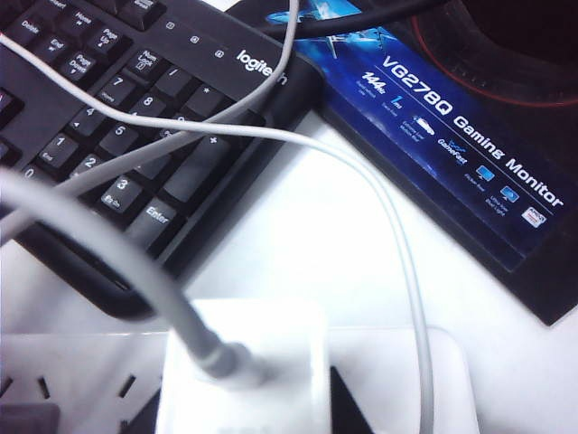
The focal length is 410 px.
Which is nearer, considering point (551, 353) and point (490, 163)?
point (551, 353)

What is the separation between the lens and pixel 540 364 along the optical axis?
17.2cm

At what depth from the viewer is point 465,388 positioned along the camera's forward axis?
0.460ft

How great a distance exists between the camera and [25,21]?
21.2 centimetres

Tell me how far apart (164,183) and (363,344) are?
107mm

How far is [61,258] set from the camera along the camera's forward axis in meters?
0.17

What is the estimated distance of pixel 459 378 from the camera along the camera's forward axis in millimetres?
141

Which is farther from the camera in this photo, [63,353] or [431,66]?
[431,66]

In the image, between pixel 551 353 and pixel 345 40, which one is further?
pixel 345 40

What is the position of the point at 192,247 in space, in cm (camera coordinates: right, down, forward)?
(-4.5, 1.4, 18.2)

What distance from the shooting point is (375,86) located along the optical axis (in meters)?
0.22

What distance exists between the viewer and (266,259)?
0.625 feet

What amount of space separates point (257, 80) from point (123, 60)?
0.223 ft

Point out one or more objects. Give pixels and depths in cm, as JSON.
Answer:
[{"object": "black keyboard", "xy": [108, 117], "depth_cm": 19.1}]

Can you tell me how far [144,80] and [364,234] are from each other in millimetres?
128

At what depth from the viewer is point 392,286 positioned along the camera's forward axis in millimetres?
185

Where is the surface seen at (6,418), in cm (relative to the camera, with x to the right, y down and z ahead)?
(-8.9, 6.3, 12.7)
